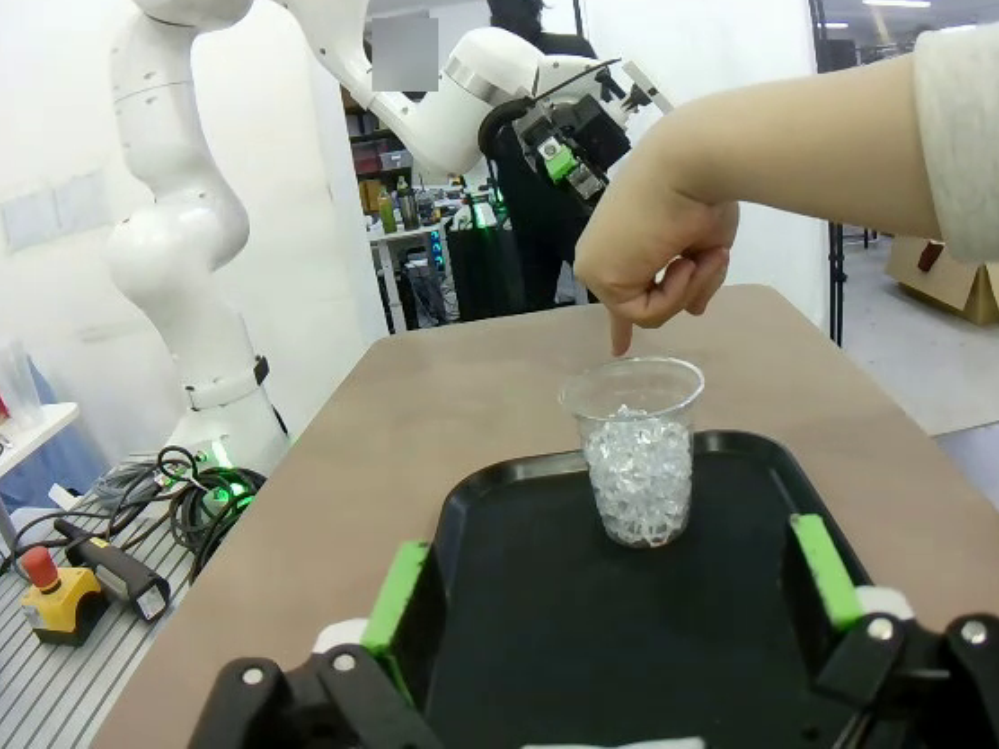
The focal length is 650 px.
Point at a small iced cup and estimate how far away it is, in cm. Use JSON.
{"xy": [651, 453], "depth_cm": 37.4}
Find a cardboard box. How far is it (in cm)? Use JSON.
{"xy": [981, 291], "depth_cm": 279.1}
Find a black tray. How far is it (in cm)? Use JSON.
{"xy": [583, 640], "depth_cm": 33.0}
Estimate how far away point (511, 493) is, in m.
0.49
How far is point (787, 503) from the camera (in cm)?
40.7
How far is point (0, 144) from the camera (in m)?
1.61
